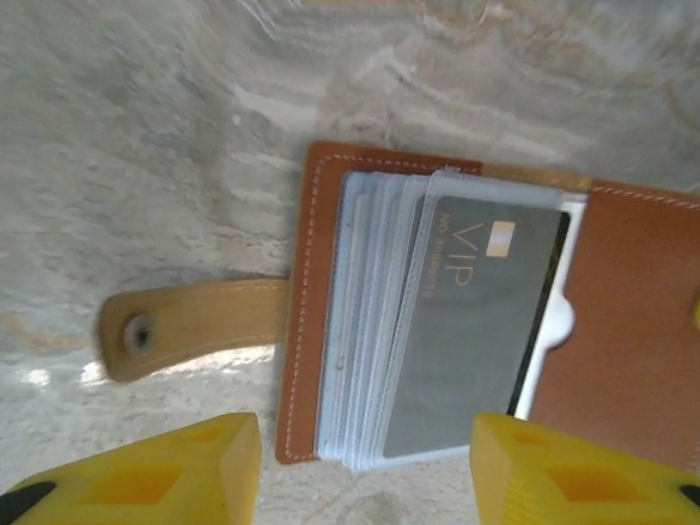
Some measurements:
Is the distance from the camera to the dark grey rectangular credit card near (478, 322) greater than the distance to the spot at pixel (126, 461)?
yes
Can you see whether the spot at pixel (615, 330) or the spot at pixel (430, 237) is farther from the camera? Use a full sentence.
Between the spot at pixel (615, 330) and the spot at pixel (430, 237), the object deeper in the scene is the spot at pixel (615, 330).
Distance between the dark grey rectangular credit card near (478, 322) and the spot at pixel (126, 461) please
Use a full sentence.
The direct distance between the dark grey rectangular credit card near (478, 322) and the spot at pixel (126, 461) works out to 112 mm.
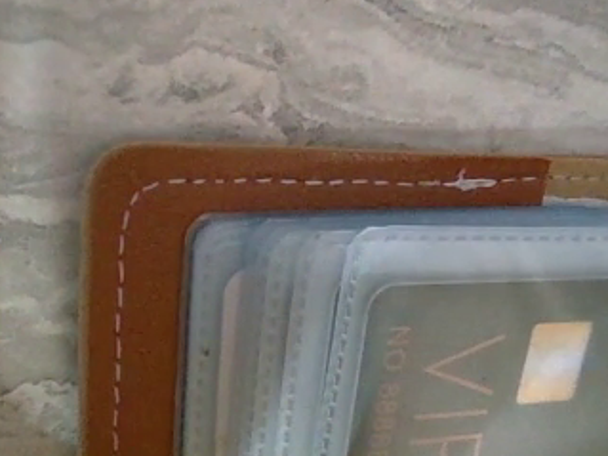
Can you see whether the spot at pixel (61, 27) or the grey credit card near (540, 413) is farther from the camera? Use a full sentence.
Between the spot at pixel (61, 27) and the grey credit card near (540, 413), the object deeper in the scene is the grey credit card near (540, 413).
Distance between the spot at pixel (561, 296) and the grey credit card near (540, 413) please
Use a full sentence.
The direct distance between the spot at pixel (561, 296) and the grey credit card near (540, 413) works out to 15 mm.
